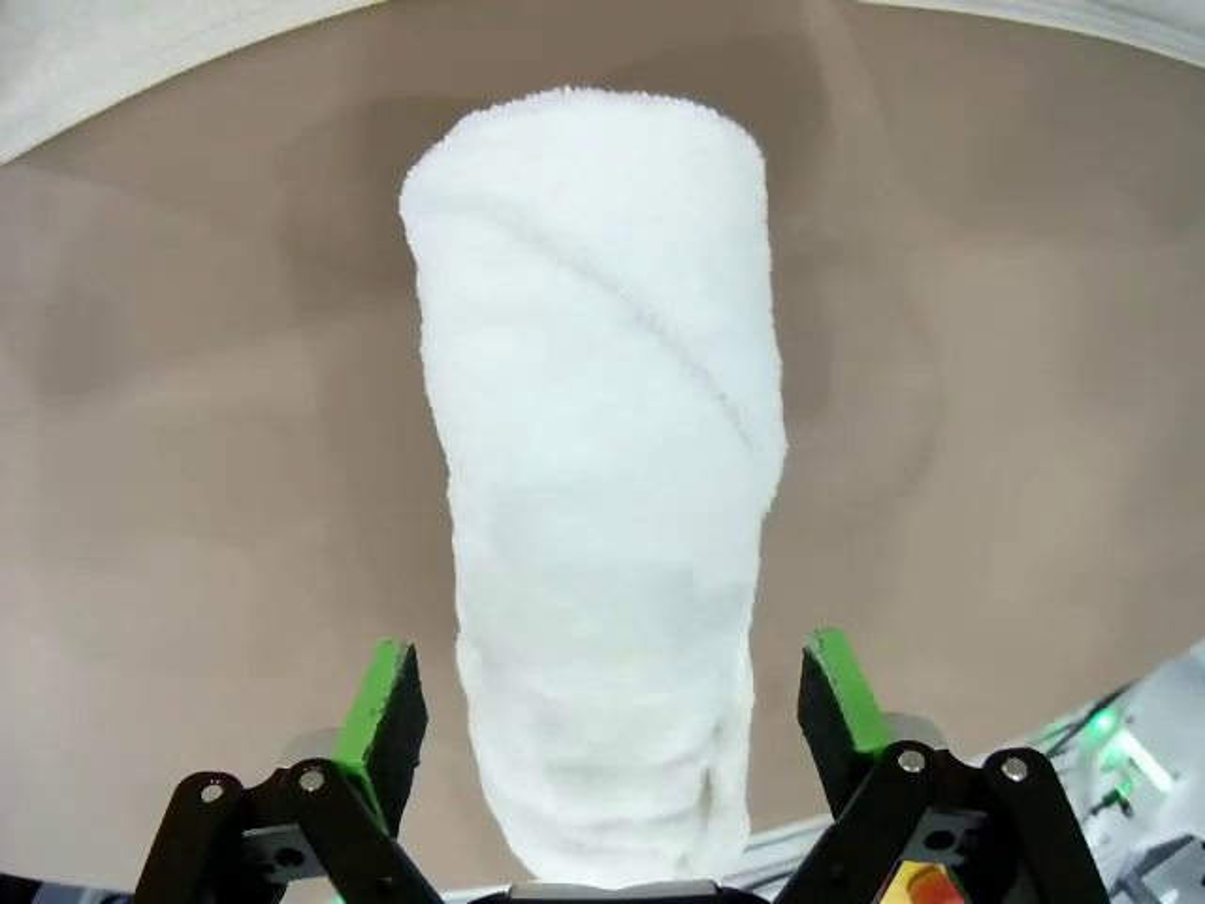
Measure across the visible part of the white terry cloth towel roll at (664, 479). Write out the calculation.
Physical size: about 7.4 cm
Edge pixels: (450, 502), (783, 467)
Size in pixels = sqrt((783 - 450)^2 + (502 - 467)^2) = 335 px
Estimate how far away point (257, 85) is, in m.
0.166
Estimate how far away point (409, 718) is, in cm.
12.2
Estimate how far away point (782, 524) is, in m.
0.218
